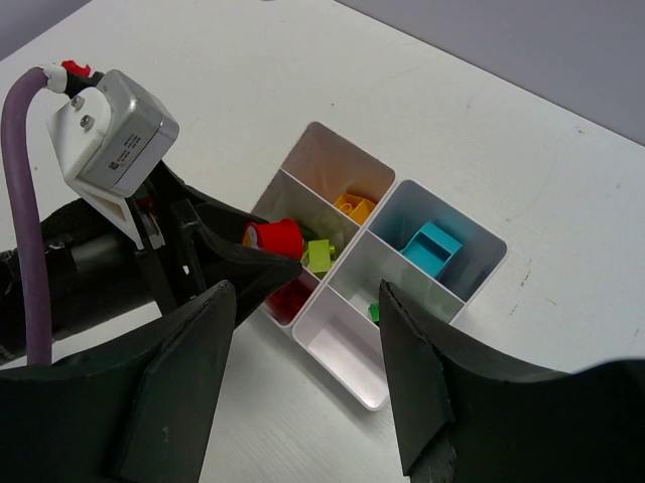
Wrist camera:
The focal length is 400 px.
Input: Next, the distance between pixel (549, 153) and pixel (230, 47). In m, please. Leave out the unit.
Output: 0.469
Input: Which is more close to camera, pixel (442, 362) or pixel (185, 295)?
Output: pixel (442, 362)
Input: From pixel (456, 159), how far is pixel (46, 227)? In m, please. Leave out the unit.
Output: 0.412
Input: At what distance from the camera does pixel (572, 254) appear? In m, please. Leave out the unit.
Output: 0.405
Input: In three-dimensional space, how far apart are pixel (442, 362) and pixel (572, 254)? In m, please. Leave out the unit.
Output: 0.406
